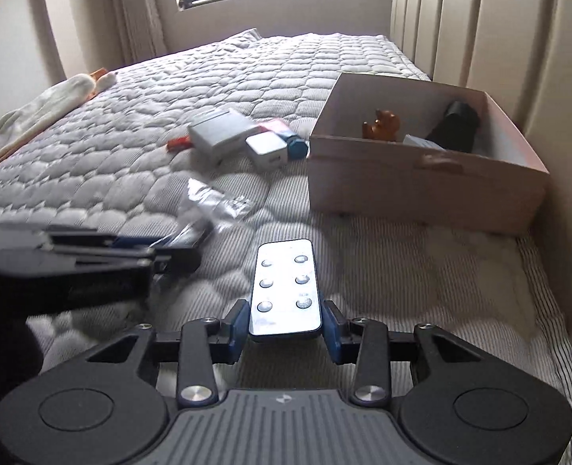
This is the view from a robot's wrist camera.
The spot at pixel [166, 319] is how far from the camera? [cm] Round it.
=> 18 cm
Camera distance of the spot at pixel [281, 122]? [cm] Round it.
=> 38 cm
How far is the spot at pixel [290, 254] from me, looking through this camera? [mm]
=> 154 mm
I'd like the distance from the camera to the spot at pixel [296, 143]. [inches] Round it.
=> 12 in
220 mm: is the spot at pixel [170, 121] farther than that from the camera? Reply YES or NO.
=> YES
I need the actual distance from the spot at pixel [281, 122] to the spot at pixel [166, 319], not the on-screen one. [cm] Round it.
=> 30 cm
